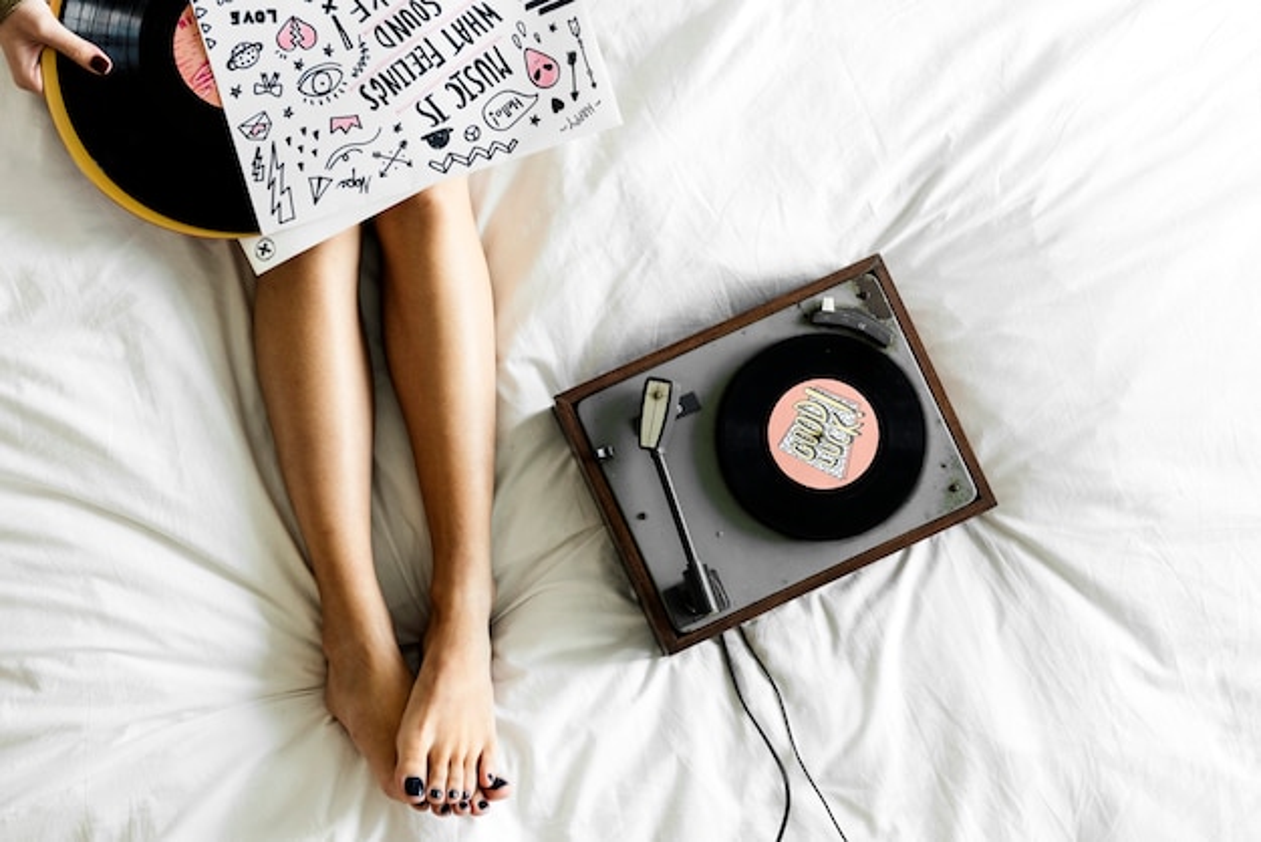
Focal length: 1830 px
the black vinyl record seen at 820,436 distance from viewpoint:
1.53 m
estimated depth of the pink record label seen at 822,434:
1.53 m
point 5,293 distance from lens:
1.49 m
line length point 299,665 to the pink record label seen at 822,434:
0.48 m
point 109,176 depth:
1.47 m
